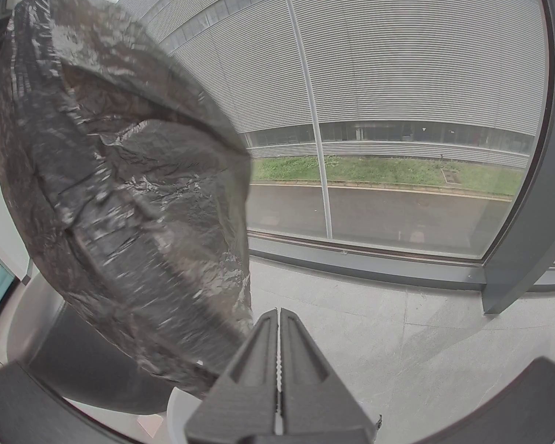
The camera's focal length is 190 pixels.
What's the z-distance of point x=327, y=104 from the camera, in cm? Its depth is about 36.1 cm.
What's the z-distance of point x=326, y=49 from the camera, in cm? Its depth is about 28.0 cm.
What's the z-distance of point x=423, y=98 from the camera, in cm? Its depth is about 26.7 cm.
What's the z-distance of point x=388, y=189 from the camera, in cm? Its depth is about 43.9 cm.
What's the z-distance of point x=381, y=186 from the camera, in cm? Its depth is about 44.1 cm.
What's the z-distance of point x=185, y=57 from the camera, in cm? Its depth is about 38.1 cm.
